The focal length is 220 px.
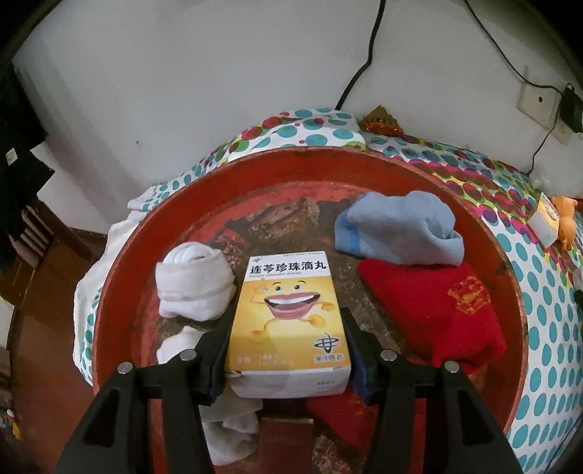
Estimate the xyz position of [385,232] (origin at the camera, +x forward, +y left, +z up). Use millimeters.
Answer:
(137, -64, 12)

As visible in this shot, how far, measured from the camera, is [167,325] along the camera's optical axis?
15.3 centimetres

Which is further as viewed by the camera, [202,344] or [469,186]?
[469,186]

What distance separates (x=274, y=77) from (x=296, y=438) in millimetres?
386

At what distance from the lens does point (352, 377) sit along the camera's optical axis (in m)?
0.075

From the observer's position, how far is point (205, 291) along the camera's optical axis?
0.430ft

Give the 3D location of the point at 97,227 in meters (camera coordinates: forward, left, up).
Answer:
(0.933, 1.092, 0.137)

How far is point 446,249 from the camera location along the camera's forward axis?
10.8 centimetres

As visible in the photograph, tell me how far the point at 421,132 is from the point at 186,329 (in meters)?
0.376

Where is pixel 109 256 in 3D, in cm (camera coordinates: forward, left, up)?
(39.3, 40.7, -1.1)

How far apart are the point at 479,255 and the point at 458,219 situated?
0.035 meters

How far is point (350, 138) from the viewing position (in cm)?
22.7

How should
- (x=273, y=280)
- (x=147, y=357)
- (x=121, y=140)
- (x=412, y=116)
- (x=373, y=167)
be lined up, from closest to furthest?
(x=273, y=280) < (x=147, y=357) < (x=373, y=167) < (x=412, y=116) < (x=121, y=140)

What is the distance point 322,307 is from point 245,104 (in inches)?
13.35

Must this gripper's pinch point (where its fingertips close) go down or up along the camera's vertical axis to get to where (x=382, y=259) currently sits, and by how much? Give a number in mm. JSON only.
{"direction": "up", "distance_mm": 29}

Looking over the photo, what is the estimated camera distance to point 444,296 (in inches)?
4.08

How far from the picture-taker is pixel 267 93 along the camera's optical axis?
27.8 cm

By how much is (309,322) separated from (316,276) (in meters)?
0.029

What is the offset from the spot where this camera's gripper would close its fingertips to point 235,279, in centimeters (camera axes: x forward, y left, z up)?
(4.1, 4.1, 1.3)

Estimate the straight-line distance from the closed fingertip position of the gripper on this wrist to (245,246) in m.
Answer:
0.077

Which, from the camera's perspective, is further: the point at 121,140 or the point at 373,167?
the point at 121,140

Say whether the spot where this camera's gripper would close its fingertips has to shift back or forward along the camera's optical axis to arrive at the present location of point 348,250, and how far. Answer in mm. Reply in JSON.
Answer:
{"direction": "forward", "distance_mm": 37}

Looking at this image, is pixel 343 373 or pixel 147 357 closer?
pixel 343 373

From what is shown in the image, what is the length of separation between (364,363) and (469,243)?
0.503 ft

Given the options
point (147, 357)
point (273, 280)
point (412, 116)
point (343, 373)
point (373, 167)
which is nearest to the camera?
point (343, 373)

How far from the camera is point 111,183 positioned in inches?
21.80

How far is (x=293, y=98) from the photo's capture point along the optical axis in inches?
10.94
